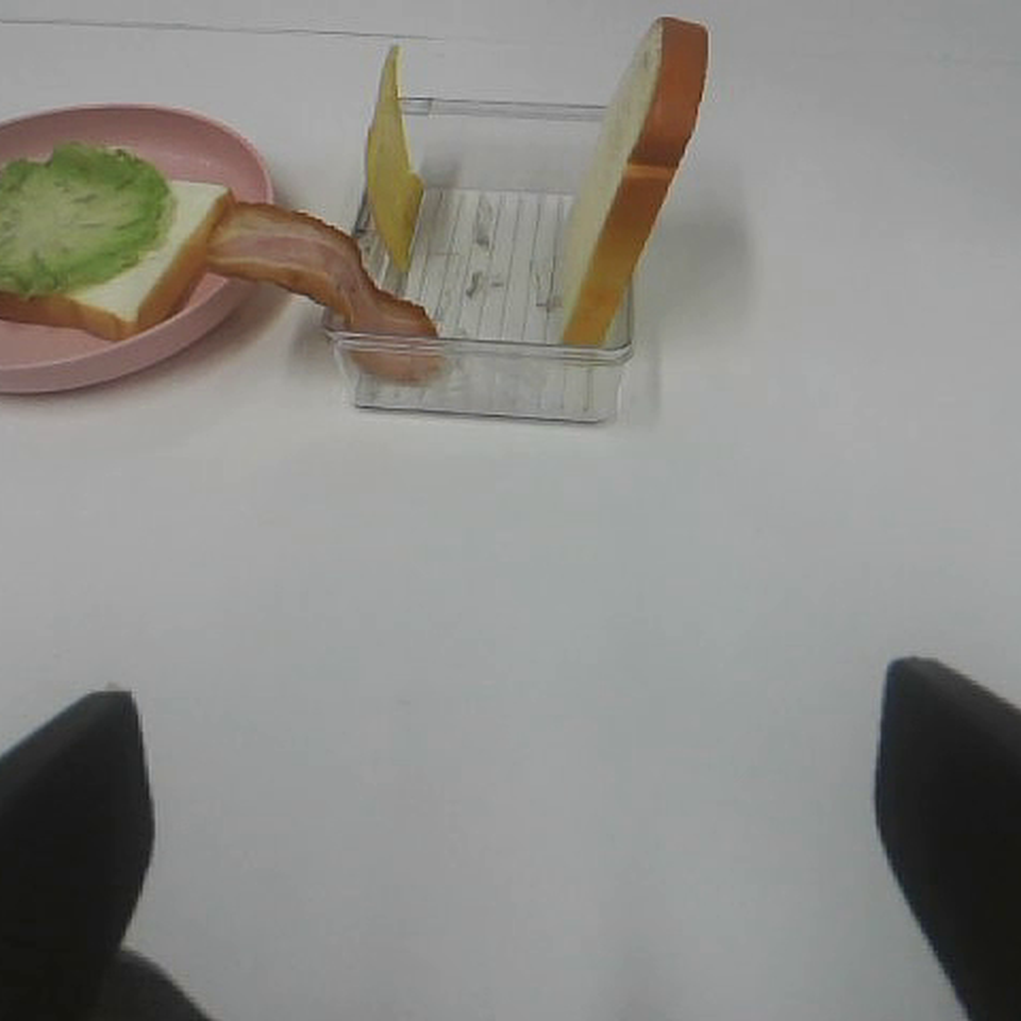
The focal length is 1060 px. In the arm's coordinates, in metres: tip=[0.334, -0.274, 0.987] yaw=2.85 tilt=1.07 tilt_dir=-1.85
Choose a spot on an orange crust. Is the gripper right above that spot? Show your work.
Orange crust: pixel (677, 96)
Going straight down, the gripper lands: below the image
Gap right in the image ≈ 0.072 m
Gap up in the image ≈ 0.315 m
Image right, in the arm's axes = (cos(yaw), sin(yaw)) = (cos(2.85), sin(2.85)) = (-0.958, 0.287)
Image up, in the arm's axes = (-sin(yaw), cos(yaw)) = (-0.287, -0.958)
Move = gap right · image right + gap up · image up = 0.072 · (-0.958, 0.287) + 0.315 · (-0.287, -0.958) = (-0.159, -0.281) m
New position = tip + move = (0.334, -0.274) + (-0.159, -0.281) = (0.175, -0.555) m
Length of the move = √((-0.159)² + (-0.281)²) = 0.323 m
Lined up (within 0.02 m)? 0.323 ≥ 0.02, so no
